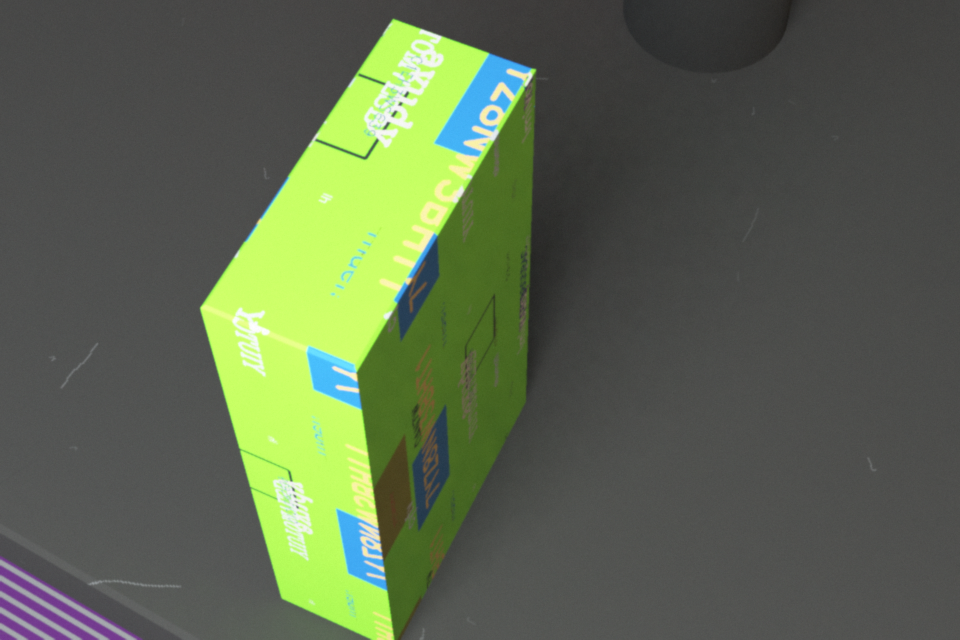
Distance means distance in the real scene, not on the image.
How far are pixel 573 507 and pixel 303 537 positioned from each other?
0.098 metres

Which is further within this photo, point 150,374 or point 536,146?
point 536,146

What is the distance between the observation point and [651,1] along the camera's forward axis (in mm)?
574

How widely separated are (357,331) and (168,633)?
176 mm

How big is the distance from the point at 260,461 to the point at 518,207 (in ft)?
0.295

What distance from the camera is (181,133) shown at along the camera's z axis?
577 millimetres

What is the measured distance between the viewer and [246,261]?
1.170 ft

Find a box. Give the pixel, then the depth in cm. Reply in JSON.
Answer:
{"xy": [384, 326], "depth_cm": 34.9}

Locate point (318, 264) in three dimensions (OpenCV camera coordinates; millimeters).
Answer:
(-35, -12, 356)

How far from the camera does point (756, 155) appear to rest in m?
0.570

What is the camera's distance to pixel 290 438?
1.267 ft

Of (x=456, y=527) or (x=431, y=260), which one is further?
(x=456, y=527)

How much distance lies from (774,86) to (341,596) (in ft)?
0.812

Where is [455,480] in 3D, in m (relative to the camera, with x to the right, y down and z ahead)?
(-0.007, 0.045, 0.467)

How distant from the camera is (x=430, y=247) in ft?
1.179

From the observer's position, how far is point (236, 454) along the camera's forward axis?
511mm

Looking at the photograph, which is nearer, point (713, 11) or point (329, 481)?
point (329, 481)

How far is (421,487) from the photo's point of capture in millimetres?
433
